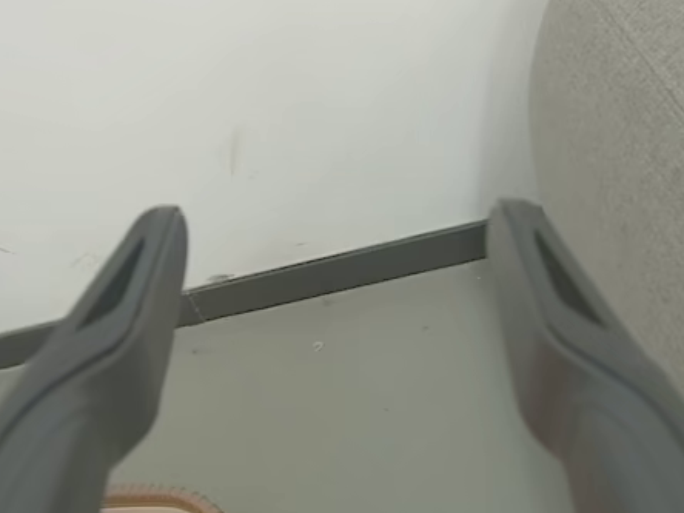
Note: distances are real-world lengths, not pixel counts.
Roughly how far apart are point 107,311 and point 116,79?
1.674 feet

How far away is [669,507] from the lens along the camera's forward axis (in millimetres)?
68

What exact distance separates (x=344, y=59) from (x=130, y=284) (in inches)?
19.19

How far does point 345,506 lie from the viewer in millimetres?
575

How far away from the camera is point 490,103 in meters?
0.589

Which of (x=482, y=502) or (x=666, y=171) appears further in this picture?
(x=482, y=502)

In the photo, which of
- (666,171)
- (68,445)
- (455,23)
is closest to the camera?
(68,445)

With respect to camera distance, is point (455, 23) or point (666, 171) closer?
point (666, 171)

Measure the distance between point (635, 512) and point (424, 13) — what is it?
1.670ft

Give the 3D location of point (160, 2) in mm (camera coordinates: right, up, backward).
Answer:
(-128, 181, -524)

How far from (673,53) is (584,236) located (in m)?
0.103

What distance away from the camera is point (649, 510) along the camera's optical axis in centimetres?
6.8

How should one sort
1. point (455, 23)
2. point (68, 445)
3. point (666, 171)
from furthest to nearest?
point (455, 23) → point (666, 171) → point (68, 445)

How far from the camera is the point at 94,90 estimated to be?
566 millimetres

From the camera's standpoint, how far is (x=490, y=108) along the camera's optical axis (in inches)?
23.36

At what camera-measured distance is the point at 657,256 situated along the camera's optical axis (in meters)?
0.308

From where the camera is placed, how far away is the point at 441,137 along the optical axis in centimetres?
60.9

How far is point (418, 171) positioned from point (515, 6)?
0.152 meters

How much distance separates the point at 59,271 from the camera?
0.685 metres

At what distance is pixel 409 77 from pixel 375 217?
13.6cm

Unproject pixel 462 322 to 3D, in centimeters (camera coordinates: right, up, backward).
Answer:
(10.5, -5.6, -67.3)

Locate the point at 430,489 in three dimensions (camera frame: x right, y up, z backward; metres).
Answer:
(0.065, -0.172, -0.568)

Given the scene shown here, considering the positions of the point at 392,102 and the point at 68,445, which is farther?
the point at 392,102
